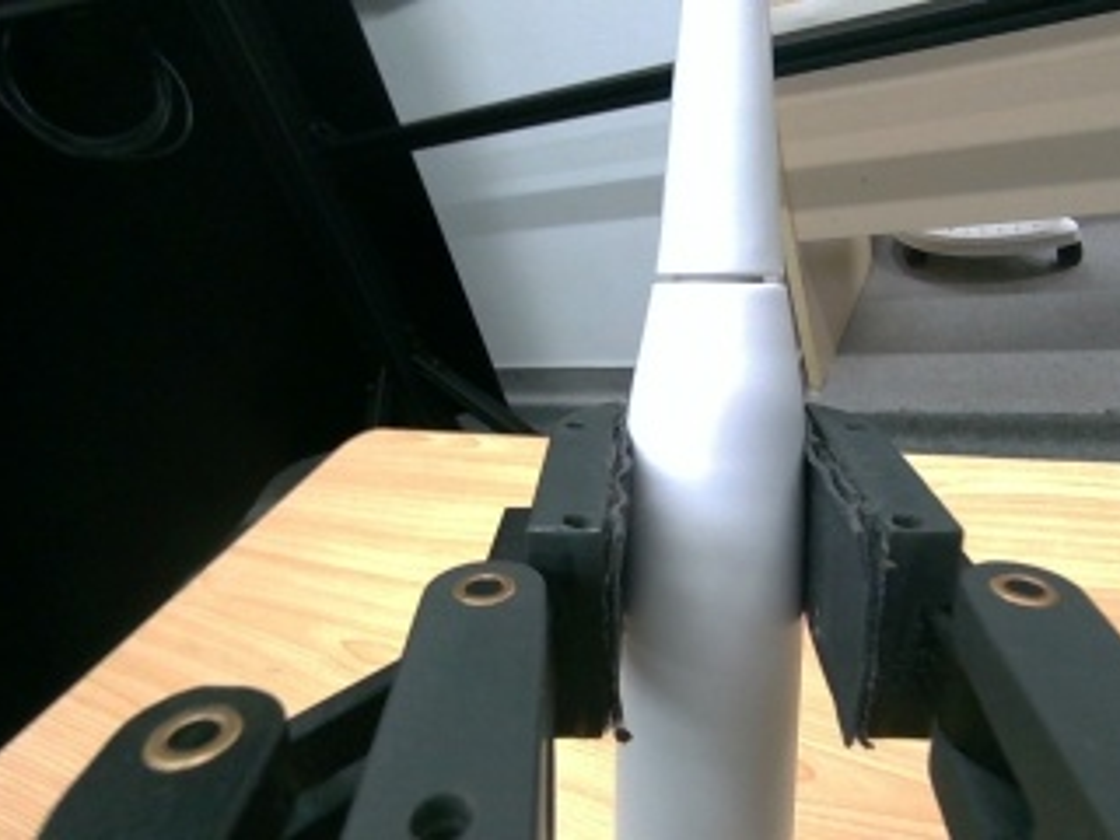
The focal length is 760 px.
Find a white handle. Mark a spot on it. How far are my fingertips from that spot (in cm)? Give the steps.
Where the fingertips would meet: at (706, 463), depth ≈ 11.2 cm
White handle: at (712, 526), depth ≈ 9.1 cm
Ahead = object depth - fingertip depth = 9.1 - 11.2 = -2.1 cm
Right of the fingertips ≈ -0.1 cm
Down from the fingertips ≈ 0.6 cm
Total distance = √(ahead² + right² + down²) = √((-2.1)² + (-0.1)² + 0.6²) = 2.2 cm
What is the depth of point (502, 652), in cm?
6.2
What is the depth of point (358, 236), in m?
1.388
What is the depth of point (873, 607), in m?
0.075
